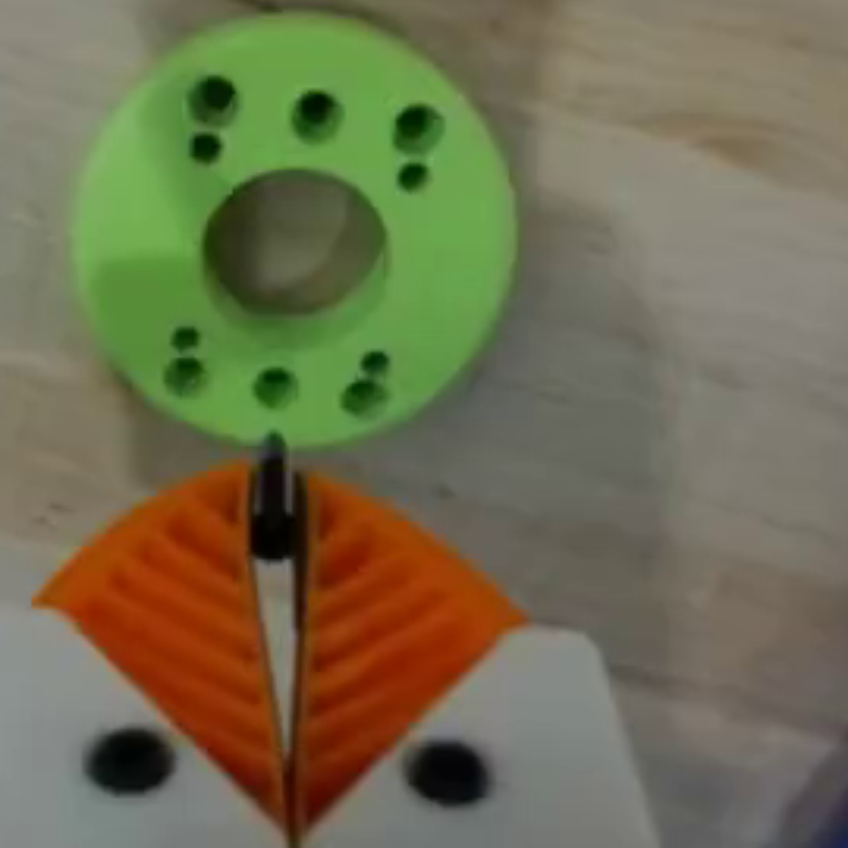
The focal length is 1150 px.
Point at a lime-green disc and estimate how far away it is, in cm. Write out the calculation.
Location: (303, 92)
Edge pixels: (138, 390), (447, 81)
Size in pixels = √((447 - 138)² + (390 - 81)²) = 437 px
Actual size ≈ 8.7 cm
Distance from the camera = focal length · actual size / size in pixels = 1150 · 8.7 / 437 = 22.9 cm
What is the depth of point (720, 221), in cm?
24.8
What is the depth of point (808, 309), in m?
0.259
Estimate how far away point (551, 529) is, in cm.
28.9
